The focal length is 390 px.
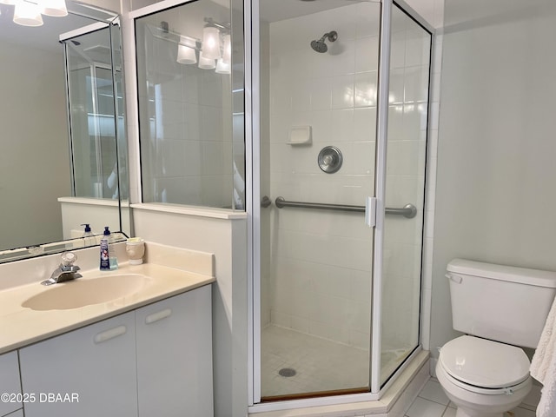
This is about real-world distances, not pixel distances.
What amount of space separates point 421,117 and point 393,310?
1101 millimetres

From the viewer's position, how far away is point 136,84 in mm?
1992

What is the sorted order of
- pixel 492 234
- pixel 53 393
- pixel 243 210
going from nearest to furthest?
pixel 53 393, pixel 243 210, pixel 492 234

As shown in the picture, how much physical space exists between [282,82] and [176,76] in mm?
557

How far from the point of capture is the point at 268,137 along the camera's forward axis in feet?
6.24

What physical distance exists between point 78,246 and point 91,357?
2.22 feet

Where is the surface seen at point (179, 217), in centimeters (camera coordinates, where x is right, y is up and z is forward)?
(-46, -4, 183)

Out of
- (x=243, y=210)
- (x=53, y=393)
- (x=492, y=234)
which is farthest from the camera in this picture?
(x=492, y=234)

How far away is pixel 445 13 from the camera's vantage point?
2.20 metres

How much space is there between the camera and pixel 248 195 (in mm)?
1720

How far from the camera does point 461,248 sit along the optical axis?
2.25m

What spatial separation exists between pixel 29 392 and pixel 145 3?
1792 mm

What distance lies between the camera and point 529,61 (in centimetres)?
197

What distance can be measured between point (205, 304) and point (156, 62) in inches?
49.3

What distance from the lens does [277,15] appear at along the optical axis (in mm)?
1928

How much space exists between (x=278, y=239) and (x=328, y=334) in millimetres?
730

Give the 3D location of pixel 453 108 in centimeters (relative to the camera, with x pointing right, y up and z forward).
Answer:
(99, 57, 221)

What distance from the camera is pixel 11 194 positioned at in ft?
5.16

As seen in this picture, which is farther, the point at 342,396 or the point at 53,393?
the point at 342,396

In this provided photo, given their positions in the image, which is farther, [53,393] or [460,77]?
[460,77]

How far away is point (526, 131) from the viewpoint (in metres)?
2.01

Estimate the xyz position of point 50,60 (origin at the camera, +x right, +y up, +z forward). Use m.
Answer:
(-0.96, 0.63, 1.66)
